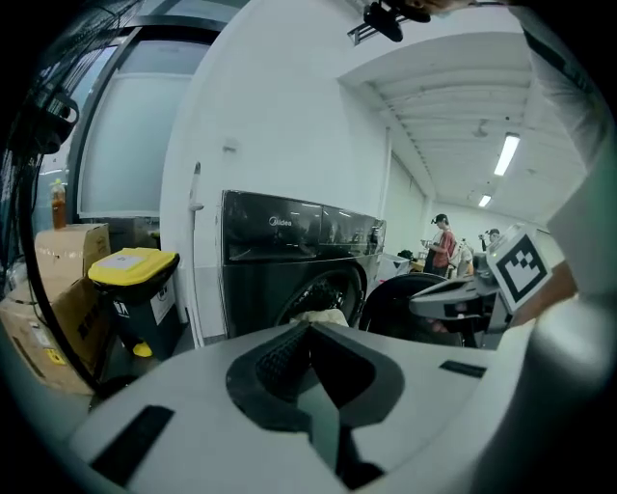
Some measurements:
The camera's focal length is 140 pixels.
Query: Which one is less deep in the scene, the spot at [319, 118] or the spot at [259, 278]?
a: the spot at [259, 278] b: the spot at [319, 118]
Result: a
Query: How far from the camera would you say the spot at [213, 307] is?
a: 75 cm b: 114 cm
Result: a
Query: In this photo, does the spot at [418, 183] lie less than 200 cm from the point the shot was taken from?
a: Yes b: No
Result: b
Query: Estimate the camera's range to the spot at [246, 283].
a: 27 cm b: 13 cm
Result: a
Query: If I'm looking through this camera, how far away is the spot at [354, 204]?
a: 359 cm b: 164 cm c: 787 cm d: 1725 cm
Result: b
